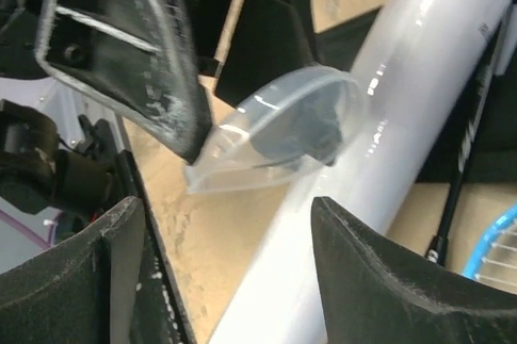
Moving the long white tube only sideways to close the gap with the cap at (272, 129), does it go right or left? Format: JSON
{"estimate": "left"}
Relative to the long white tube, does the gripper go toward or away from it when sliding slightly left in the camera's view? Format: JSON
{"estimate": "away from"}
Suppose one were moved onto the camera's line of sight to the other, both keeping their distances. Which of the cap at (272, 129) or the long white tube would be blocked? Format: JSON
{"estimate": "the long white tube"}
If a background remover erased everything farther away than the nearer of the long white tube and the cap at (272, 129), would the long white tube be erased? Format: JSON
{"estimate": "yes"}
